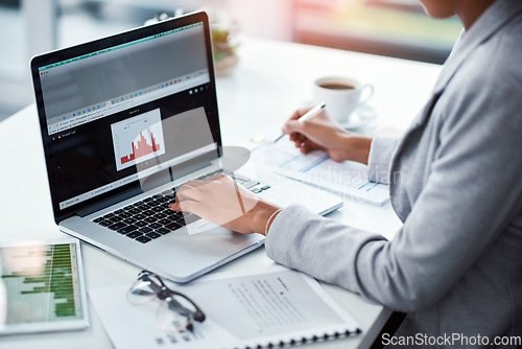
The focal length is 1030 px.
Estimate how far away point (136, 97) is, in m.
1.63
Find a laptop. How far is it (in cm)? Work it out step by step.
Pixel: (146, 146)
Edge pixels: (77, 46), (223, 263)
Size in pixels = sqrt((223 - 77)**2 + (263 - 46)**2) = 262 px
Real size ~ 40.7 cm
Depth = focal length * real size / size in pixels = 1030 * 40.7 / 262 = 160.0 cm
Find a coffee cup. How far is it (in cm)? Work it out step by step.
Pixel: (341, 95)
Edge pixels: (313, 92), (369, 98)
Size in pixels = sqrt((369 - 313)**2 + (98 - 92)**2) = 56 px
Real size ~ 10.4 cm
Depth = focal length * real size / size in pixels = 1030 * 10.4 / 56 = 191.3 cm
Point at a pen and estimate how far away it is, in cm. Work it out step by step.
Pixel: (307, 116)
Edge pixels: (274, 141), (325, 103)
Size in pixels = sqrt((325 - 274)**2 + (141 - 103)**2) = 64 px
Real size ~ 11.5 cm
Depth = focal length * real size / size in pixels = 1030 * 11.5 / 64 = 185.1 cm
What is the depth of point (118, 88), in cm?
160.7
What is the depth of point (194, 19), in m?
1.69
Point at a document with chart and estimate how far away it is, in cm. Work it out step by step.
Pixel: (321, 171)
Edge pixels: (253, 149), (388, 194)
Size in pixels = sqrt((388 - 253)**2 + (194 - 149)**2) = 142 px
Real size ~ 24.5 cm
Depth = focal length * real size / size in pixels = 1030 * 24.5 / 142 = 177.7 cm
